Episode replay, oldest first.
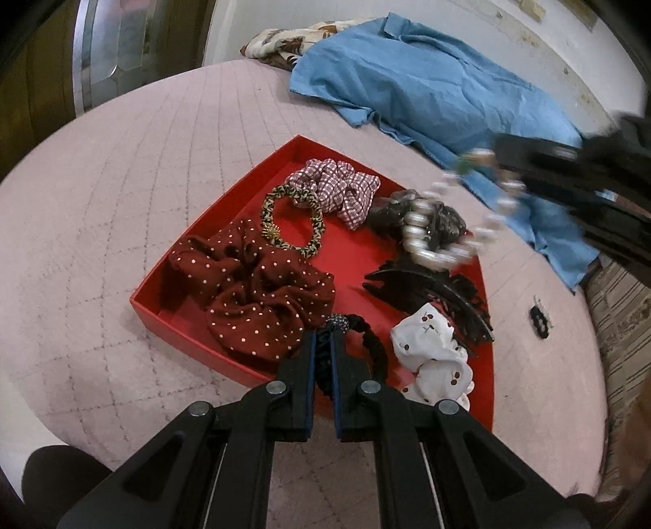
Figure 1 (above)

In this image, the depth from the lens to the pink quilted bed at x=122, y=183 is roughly 17.0 cm.
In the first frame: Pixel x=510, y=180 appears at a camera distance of 8.9 cm.
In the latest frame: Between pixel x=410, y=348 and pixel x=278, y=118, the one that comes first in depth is pixel x=410, y=348.
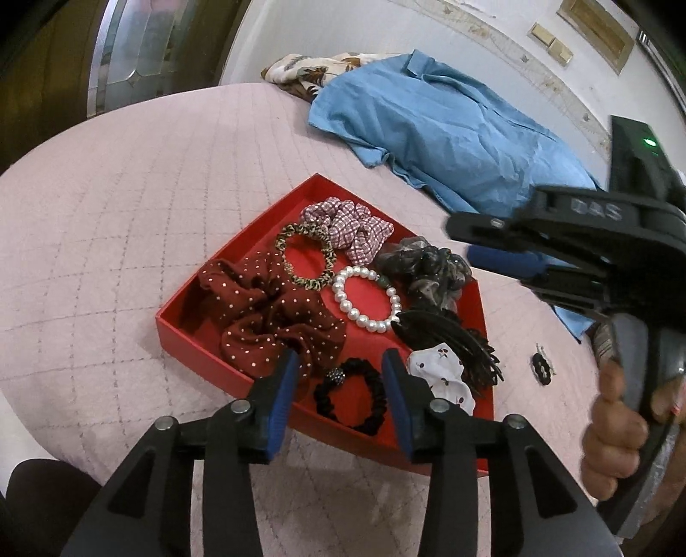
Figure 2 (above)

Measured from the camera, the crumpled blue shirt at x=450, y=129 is 47.5 cm away.
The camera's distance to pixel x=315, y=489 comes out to 11.8 cm.
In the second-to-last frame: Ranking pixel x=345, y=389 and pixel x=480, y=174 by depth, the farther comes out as pixel x=480, y=174.
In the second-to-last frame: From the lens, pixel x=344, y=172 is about 22.5 cm away.
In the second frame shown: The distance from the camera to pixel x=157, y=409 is 10.6 cm.
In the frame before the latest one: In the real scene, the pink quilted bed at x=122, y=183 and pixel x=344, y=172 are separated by 21.8 cm, point to point.
